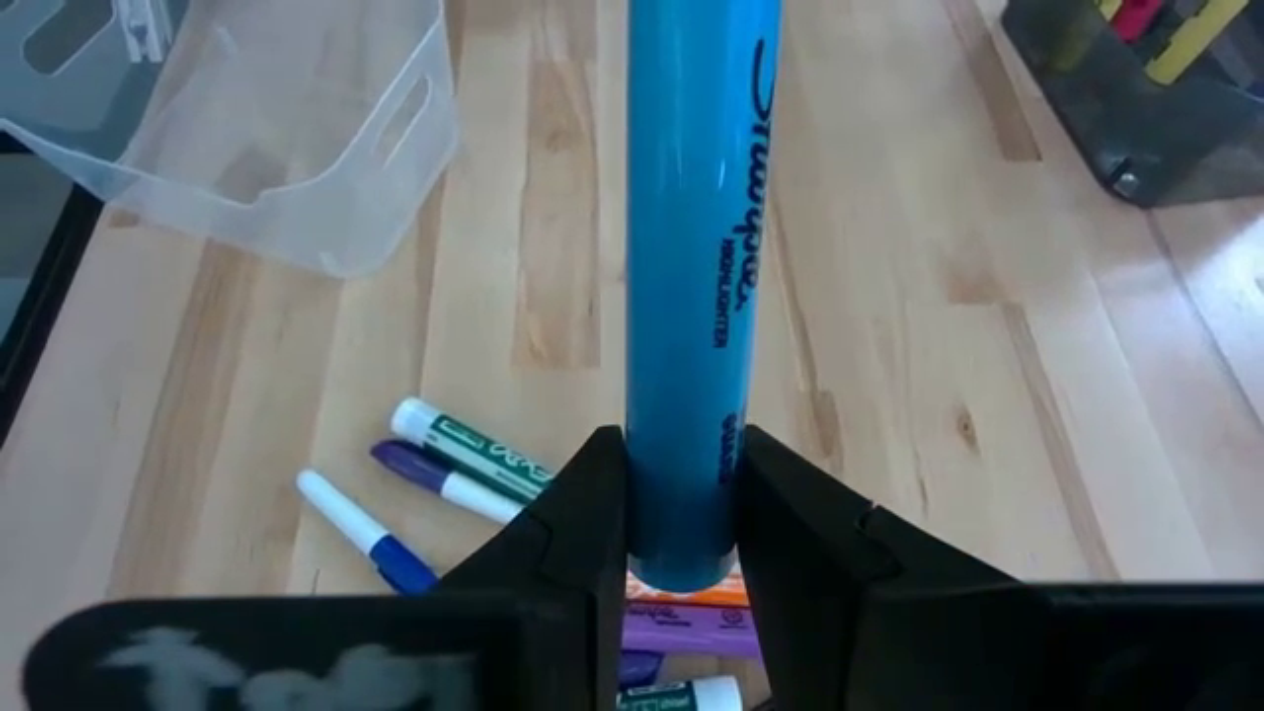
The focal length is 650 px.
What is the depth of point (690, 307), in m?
0.079
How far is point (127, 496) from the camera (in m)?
0.281
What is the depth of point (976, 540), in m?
0.278
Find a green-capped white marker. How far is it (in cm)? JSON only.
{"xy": [488, 463], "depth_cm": 27.3}
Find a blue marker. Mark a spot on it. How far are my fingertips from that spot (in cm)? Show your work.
Where the fingertips would meet: pixel (689, 460), depth ≈ 10.9 cm
Blue marker: pixel (704, 40), depth ≈ 6.6 cm
Ahead = object depth − fingertip depth = 6.6 − 10.9 = -4.3 cm
Right of the fingertips ≈ -0.3 cm
Down from the fingertips ≈ -5.1 cm
Straight-line distance = √(ahead² + right² + down²) = √((-4.3)² + (-0.3)² + (-5.1)²) = 6.7 cm
